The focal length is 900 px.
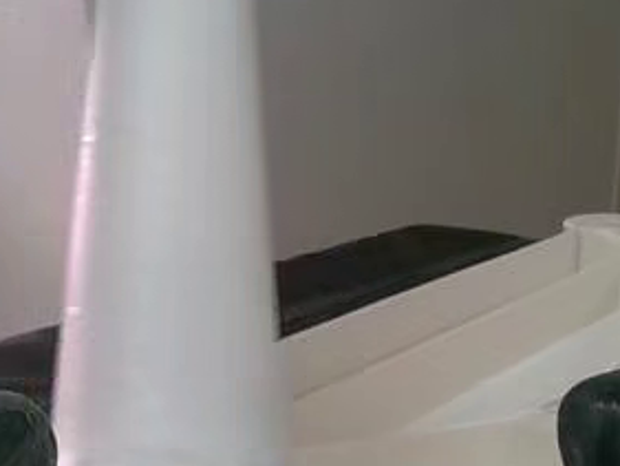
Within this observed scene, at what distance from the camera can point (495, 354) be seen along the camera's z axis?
377 millimetres

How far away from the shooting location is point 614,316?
1.434 ft

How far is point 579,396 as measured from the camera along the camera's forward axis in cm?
9.6

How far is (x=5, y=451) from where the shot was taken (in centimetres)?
8.1

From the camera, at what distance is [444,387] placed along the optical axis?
344 millimetres

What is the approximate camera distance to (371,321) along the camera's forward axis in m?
0.378

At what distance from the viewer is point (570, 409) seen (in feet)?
0.317

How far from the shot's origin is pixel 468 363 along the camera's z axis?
1.199ft
